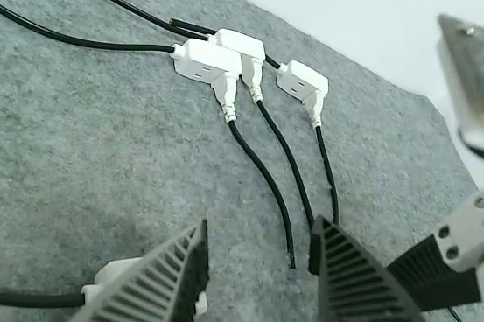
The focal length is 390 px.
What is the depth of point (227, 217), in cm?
26.7
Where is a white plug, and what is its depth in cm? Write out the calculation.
Location: (299, 80)
Edges: (297, 97), (323, 75)
Apparent size = √((323 - 297)² + (97 - 75)²) = 34 px
Actual size ≈ 3.6 cm
Distance from the camera = focal length × actual size / apparent size = 390 × 3.6 / 34 = 41.3 cm
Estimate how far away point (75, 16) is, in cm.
28.3
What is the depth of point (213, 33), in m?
0.358
